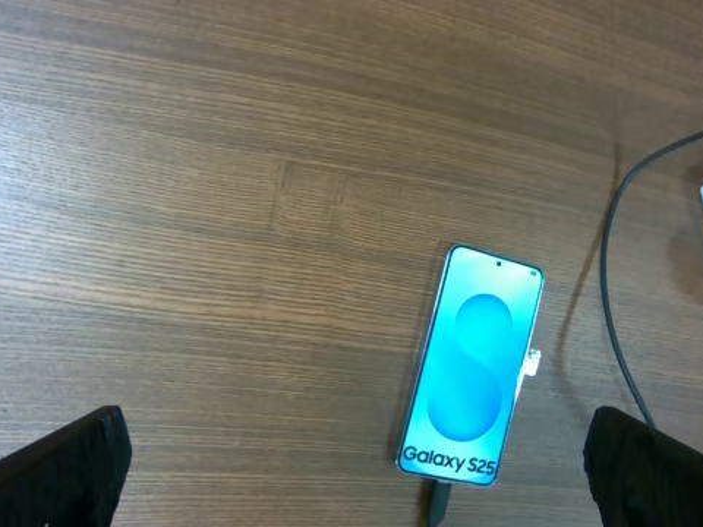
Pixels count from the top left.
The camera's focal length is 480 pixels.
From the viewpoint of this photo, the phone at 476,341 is 30.2 centimetres away.
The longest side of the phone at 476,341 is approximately 14.4 centimetres.
